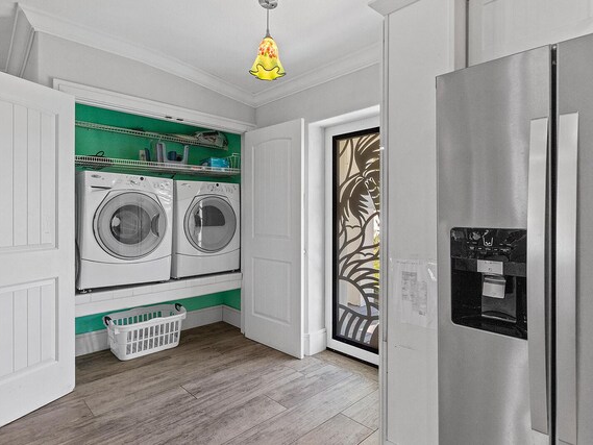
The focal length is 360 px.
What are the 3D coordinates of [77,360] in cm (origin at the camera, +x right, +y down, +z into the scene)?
(-179, 113, 291)

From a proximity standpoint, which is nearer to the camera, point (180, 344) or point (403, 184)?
point (403, 184)

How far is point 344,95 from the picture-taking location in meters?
2.82

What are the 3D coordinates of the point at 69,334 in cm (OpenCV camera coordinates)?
(-149, 73, 232)

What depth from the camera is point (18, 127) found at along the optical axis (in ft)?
6.80

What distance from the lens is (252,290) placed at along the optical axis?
3.39m

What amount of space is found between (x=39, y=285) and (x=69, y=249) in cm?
28

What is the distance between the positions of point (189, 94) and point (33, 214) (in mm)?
1623

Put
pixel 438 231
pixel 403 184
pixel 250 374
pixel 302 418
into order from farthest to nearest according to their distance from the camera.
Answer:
pixel 250 374, pixel 302 418, pixel 403 184, pixel 438 231

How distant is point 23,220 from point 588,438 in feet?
8.88

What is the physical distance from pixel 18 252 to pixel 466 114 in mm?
2402

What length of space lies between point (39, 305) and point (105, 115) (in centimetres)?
172

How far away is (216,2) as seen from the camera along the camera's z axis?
83.5 inches

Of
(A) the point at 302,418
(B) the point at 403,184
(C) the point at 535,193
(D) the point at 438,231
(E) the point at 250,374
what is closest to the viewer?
(C) the point at 535,193

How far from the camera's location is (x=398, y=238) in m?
1.60

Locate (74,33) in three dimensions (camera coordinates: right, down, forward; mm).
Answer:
(-1523, -1294, 2437)

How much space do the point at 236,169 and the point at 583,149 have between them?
298cm

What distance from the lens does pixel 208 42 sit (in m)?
2.63

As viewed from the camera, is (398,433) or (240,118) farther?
(240,118)

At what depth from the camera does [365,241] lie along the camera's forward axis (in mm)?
2934

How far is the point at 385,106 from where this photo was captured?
5.41 feet

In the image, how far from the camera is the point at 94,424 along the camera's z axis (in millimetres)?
2027

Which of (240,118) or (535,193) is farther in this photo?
(240,118)
